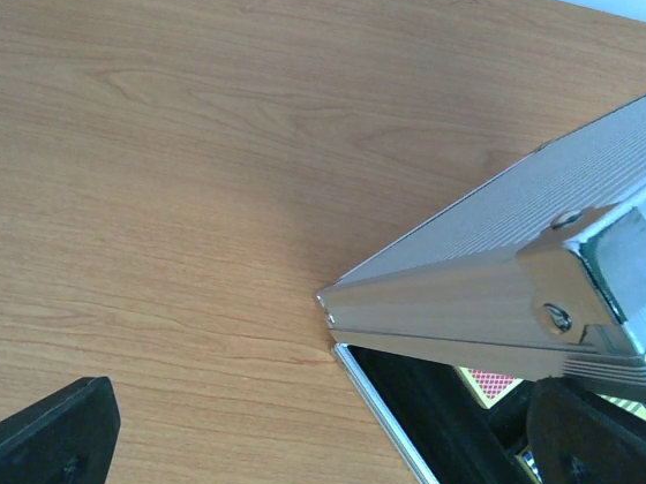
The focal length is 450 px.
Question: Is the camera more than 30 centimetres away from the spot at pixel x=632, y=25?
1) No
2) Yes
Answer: 2

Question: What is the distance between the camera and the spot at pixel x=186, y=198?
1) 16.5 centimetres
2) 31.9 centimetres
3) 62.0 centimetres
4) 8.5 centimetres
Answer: 2

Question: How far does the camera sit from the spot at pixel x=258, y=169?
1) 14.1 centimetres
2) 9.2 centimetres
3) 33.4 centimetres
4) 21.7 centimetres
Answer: 3

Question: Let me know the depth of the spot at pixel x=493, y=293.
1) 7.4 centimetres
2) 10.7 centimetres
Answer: 2

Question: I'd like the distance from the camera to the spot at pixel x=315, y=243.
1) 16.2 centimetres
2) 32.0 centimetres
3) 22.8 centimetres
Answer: 2

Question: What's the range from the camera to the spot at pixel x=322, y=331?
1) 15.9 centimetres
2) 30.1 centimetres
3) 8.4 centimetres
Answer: 2

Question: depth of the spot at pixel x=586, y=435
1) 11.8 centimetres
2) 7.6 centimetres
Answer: 2

